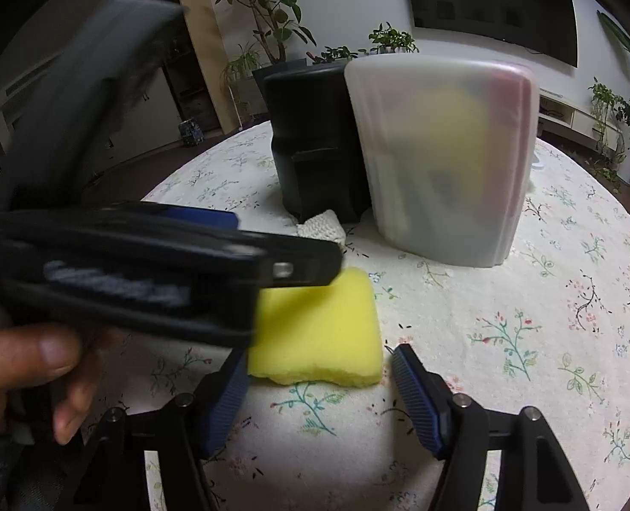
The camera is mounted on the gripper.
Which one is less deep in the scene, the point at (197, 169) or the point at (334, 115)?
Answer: point at (334, 115)
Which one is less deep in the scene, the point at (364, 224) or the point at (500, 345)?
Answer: point at (500, 345)
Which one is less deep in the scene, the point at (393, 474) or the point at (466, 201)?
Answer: point at (393, 474)
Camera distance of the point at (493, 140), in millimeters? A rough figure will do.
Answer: 93
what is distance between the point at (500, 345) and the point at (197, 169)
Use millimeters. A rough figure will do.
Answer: 413
